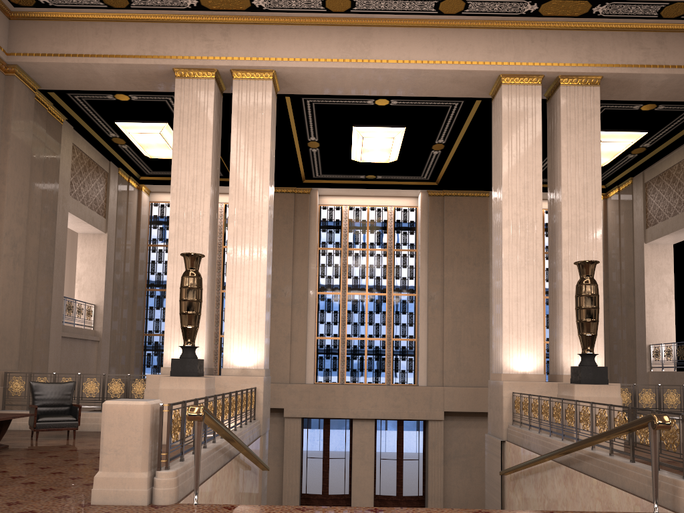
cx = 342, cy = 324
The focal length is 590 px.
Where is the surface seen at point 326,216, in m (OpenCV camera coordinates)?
(-0.45, -3.25, 17.71)

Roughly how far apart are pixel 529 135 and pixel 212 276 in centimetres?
612

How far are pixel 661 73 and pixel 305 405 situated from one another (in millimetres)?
11117

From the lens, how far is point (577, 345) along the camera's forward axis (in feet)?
32.9

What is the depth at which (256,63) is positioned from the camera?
10.3 m

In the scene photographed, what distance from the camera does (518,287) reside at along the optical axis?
1012cm

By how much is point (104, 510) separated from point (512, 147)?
8817 mm

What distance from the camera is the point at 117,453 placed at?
4671mm

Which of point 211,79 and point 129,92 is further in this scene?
point 129,92

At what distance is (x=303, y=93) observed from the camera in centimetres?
1126

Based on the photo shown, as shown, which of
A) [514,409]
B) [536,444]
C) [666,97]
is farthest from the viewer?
[666,97]

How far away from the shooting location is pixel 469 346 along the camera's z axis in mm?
16738

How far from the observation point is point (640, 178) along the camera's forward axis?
15.3 m

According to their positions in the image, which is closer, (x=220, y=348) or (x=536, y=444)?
(x=536, y=444)

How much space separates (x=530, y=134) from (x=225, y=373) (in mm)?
6746

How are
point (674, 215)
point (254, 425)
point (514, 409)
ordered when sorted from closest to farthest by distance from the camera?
point (254, 425)
point (514, 409)
point (674, 215)

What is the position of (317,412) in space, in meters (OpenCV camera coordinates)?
(-0.67, 2.44, 16.24)

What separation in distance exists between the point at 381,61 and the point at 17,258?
290 inches

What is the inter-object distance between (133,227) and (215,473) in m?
12.4

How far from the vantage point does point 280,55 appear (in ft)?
33.7

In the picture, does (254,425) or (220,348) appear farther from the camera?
(220,348)

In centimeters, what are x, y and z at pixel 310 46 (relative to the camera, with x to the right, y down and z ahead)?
(-55, -485, 1028)

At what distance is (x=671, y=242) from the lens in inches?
585
